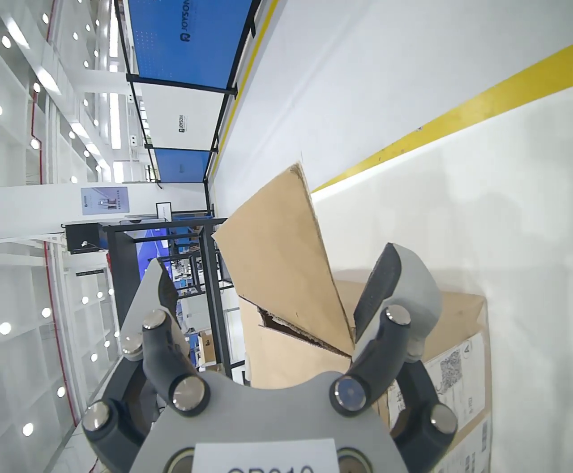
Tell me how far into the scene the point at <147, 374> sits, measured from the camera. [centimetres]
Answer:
about 6.5 cm
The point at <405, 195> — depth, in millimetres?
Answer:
about 248 mm
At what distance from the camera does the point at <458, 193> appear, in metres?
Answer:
about 0.197 m
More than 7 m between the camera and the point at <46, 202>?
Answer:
no
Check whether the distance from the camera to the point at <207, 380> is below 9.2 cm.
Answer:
yes
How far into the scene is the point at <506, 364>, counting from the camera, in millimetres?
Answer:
about 171 mm
